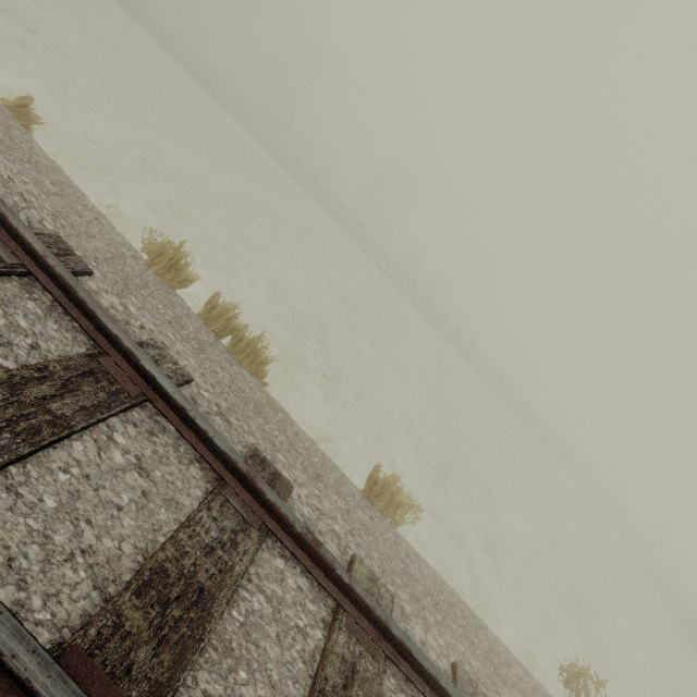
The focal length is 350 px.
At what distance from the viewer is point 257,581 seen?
8.20 feet

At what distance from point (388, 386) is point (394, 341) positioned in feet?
17.9

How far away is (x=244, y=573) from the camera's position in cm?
241

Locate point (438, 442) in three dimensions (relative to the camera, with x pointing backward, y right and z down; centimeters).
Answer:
(-1177, 304, 318)

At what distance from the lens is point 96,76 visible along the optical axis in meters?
11.8

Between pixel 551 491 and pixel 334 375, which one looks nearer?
pixel 334 375

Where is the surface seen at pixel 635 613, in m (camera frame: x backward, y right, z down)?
(-14.24, 11.73, 10.84)

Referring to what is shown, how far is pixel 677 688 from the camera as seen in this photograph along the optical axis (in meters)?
11.6

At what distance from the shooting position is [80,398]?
2.41 m

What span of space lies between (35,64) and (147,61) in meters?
13.6

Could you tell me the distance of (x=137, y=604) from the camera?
1867 millimetres

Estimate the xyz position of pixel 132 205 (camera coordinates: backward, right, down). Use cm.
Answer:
(-762, -473, -313)

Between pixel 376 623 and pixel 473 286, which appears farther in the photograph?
pixel 473 286

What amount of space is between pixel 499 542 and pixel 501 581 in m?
1.59

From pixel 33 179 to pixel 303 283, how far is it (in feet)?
30.1

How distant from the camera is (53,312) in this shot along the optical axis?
279 centimetres

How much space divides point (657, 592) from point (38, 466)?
3027 cm

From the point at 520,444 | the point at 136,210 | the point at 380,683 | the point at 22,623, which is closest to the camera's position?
the point at 22,623

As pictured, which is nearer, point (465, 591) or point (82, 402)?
point (82, 402)

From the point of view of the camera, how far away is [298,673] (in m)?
2.28

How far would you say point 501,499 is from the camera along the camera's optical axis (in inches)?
492

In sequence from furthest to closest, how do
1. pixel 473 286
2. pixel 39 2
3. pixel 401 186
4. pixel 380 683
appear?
pixel 473 286, pixel 401 186, pixel 39 2, pixel 380 683
